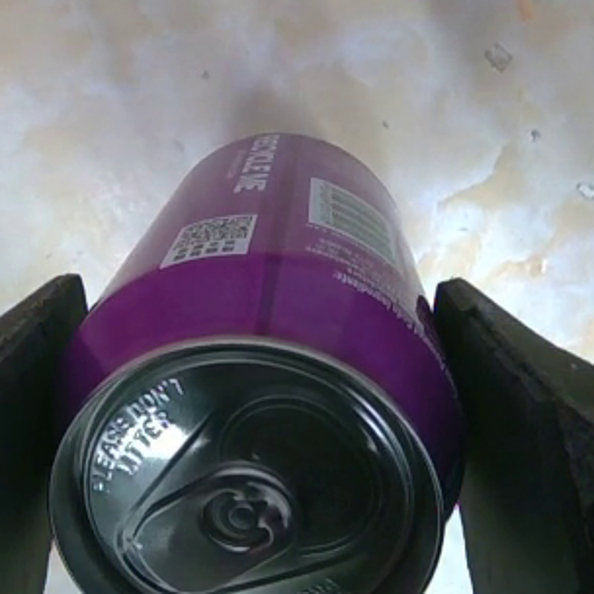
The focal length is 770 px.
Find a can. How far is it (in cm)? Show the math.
Position in the image: (256, 473)
Edge pixels: (60, 386), (460, 417)
Apparent size = sqrt((460 - 60)^2 + (417 - 386)^2) = 401 px
True size ≈ 5.6 cm
Distance from the camera = focal length * true size / apparent size = 770 * 5.6 / 401 = 10.8 cm
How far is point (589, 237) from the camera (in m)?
0.223
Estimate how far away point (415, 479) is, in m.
0.100
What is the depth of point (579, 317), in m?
0.231
